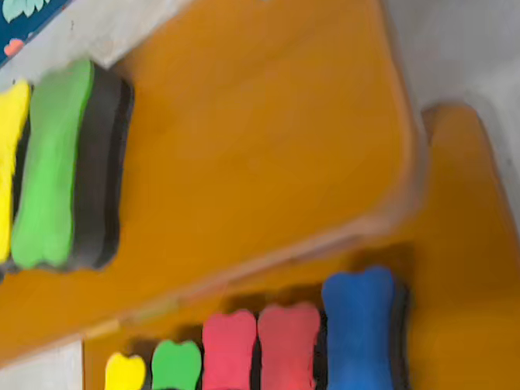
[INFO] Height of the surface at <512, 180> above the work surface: 0.0cm
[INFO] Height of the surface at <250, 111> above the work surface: 14.7cm
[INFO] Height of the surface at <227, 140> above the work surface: 14.7cm
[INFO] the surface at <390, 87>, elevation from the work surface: 14.7cm
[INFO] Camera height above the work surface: 26.3cm
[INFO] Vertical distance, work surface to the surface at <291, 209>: 14.7cm
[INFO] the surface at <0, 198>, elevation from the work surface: 16.6cm
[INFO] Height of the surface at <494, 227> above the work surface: 0.0cm
